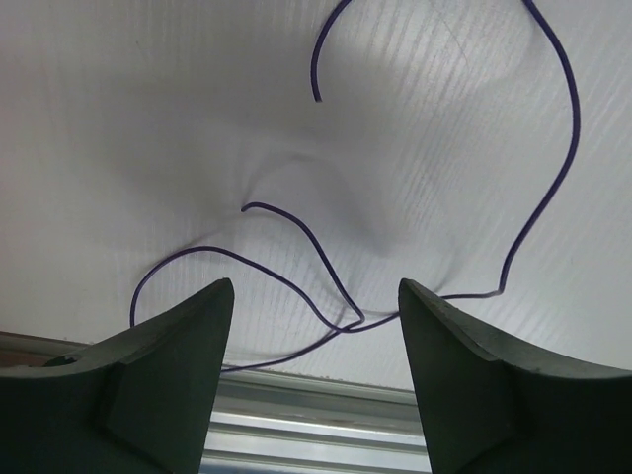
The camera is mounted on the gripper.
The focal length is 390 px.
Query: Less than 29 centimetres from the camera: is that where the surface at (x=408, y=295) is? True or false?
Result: true
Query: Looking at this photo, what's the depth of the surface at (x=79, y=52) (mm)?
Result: approximately 119 millimetres
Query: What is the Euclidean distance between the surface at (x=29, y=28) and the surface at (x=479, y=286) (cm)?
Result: approximately 19.1 centimetres
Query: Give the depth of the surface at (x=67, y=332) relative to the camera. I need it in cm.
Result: approximately 19.1 centimetres
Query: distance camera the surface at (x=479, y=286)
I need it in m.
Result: approximately 0.168 metres
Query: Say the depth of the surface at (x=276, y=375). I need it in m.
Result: approximately 0.209 metres
